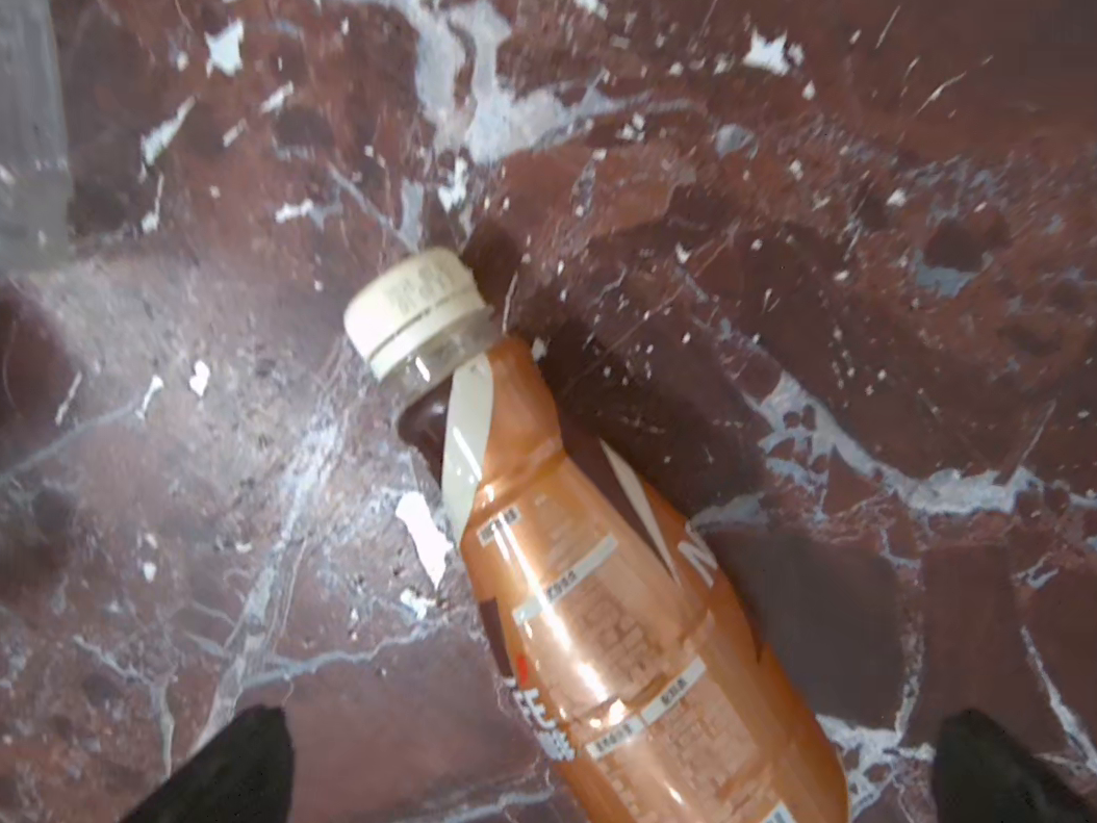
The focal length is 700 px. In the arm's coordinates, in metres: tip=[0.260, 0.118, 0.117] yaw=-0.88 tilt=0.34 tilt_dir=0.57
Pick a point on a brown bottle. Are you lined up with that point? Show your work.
Brown bottle: at (672, 721)
Spot straight below the gripper: (582, 544)
Offset right in the image ≈ 0.019 m
Offset up in the image ≈ -0.034 m
Image right, in the arm's axes = (cos(yaw), sin(yaw)) = (cos(-0.88), sin(-0.88)) = (0.637, -0.771)
Image up, in the arm's axes = (-sin(yaw), cos(yaw)) = (0.771, 0.637)
Move = offset right × image right + offset up × image up = 0.019 × (0.637, -0.771) + (-0.034) × (0.771, 0.637) = (-0.014, -0.036) m
Goal = tip + move = (0.260, 0.118) + (-0.014, -0.036) = (0.246, 0.082) m
Distance to move = √((-0.014)² + (-0.036)²) = 0.039 m
Lined up (within 0.02 m)? 0.039 ≥ 0.02, so no
